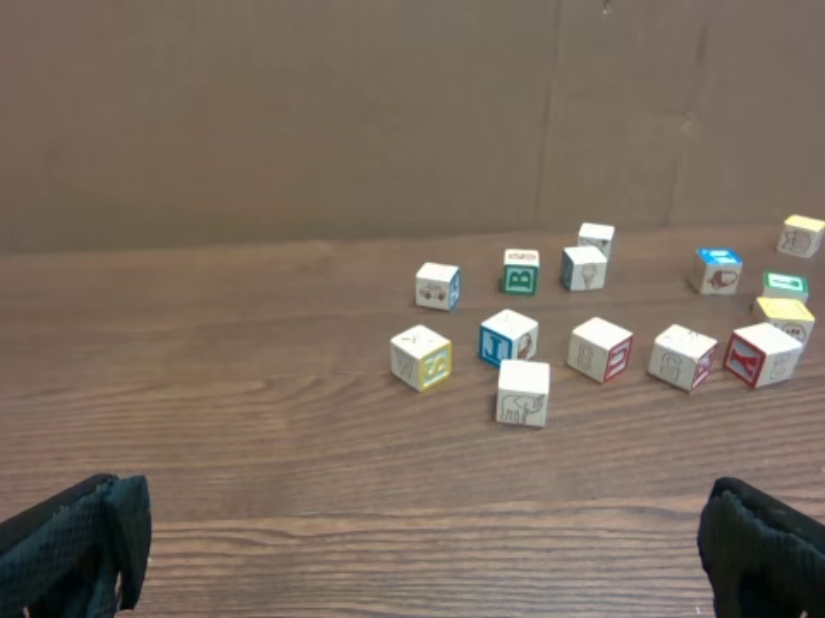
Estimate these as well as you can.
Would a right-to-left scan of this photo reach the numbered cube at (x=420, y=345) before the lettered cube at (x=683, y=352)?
no
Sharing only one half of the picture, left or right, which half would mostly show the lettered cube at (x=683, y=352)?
right
